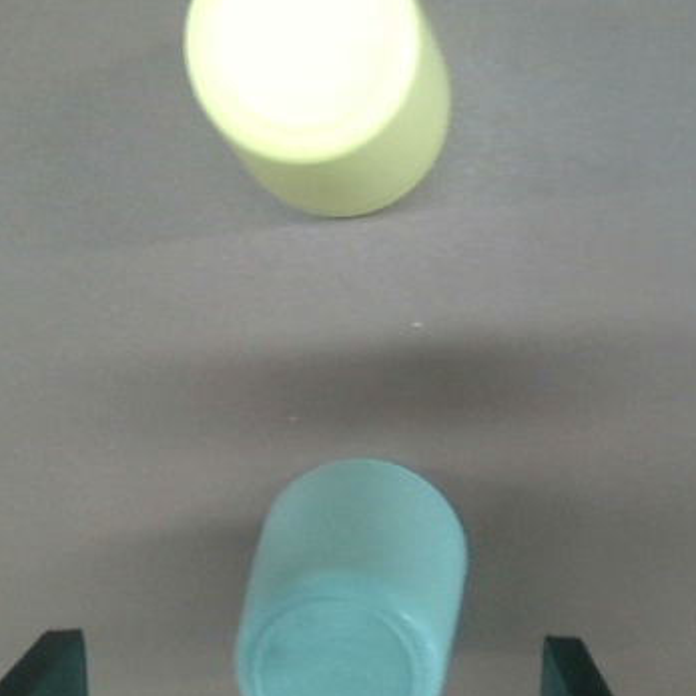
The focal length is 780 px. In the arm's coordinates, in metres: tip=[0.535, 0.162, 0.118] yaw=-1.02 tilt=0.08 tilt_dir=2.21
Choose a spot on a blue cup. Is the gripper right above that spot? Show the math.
Blue cup: pixel (352, 608)
Going straight down, the gripper lands at: (339, 587)
Gap right in the picture ≈ 0.004 m
Gap up in the picture ≈ -0.006 m
Picture right, in the arm's axes = (cos(yaw), sin(yaw)) = (cos(-1.02), sin(-1.02)) = (0.523, -0.852)
Picture up, in the arm's axes = (-sin(yaw), cos(yaw)) = (0.852, 0.523)
Move = gap right · picture right + gap up · picture up = 0.004 · (0.523, -0.852) + (-0.006) · (0.852, 0.523) = (-0.003, -0.007) m
Goal = tip + move = (0.535, 0.162) + (-0.003, -0.007) = (0.532, 0.155) m
Length of the move = √((-0.003)² + (-0.007)²) = 0.008 m
Lined up (within 0.02 m)? 0.008 < 0.02, so yes
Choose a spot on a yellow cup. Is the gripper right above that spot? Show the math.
Yellow cup: pixel (311, 49)
Going straight down, the gripper lands at: (339, 587)
Gap right in the picture ≈ -0.003 m
Gap up in the picture ≈ 0.132 m
Picture right, in the arm's axes = (cos(yaw), sin(yaw)) = (cos(-1.02), sin(-1.02)) = (0.523, -0.852)
Picture up, in the arm's axes = (-sin(yaw), cos(yaw)) = (0.852, 0.523)
Move = gap right · picture right + gap up · picture up = -0.003 · (0.523, -0.852) + 0.132 · (0.852, 0.523) = (0.111, 0.072) m
Goal = tip + move = (0.535, 0.162) + (0.111, 0.072) = (0.646, 0.234) m
Length of the move = √(0.111² + 0.072²) = 0.132 m
Lined up (within 0.02 m)? 0.132 ≥ 0.02, so no
